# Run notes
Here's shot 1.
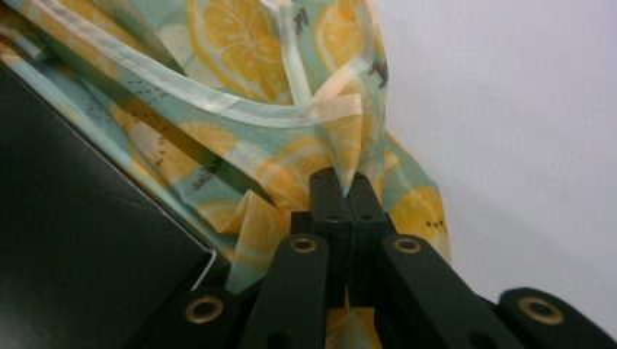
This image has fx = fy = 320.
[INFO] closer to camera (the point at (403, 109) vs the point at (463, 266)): The point at (463, 266)
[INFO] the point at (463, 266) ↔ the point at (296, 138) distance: 8.4cm
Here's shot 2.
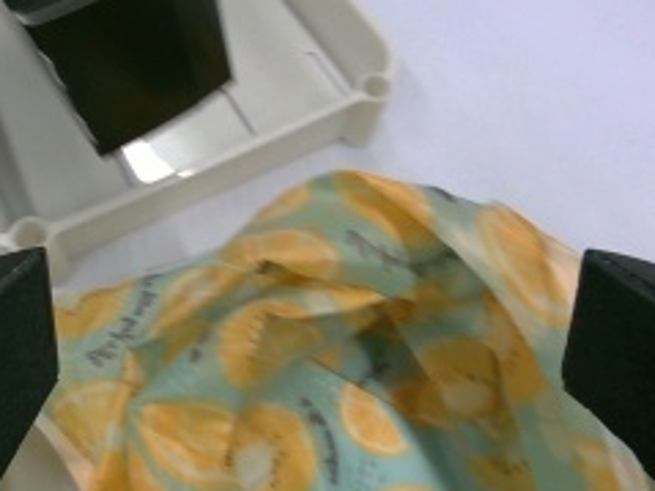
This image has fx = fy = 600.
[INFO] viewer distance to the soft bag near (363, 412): 24.4cm
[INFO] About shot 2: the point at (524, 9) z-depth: 36.6cm
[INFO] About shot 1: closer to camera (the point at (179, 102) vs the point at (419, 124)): The point at (179, 102)
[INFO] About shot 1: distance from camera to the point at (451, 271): 6.2cm
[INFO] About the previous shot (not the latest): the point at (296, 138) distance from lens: 11.5cm
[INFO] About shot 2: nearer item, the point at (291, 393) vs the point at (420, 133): The point at (291, 393)
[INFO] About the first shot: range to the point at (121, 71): 12.1cm
